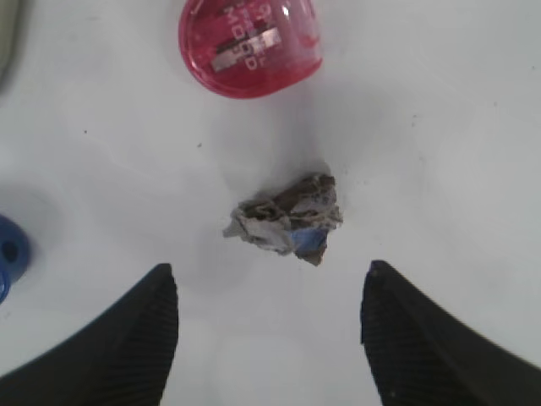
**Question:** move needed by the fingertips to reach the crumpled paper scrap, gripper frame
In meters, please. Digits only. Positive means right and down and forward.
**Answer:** 0.006, -0.007, 0.019

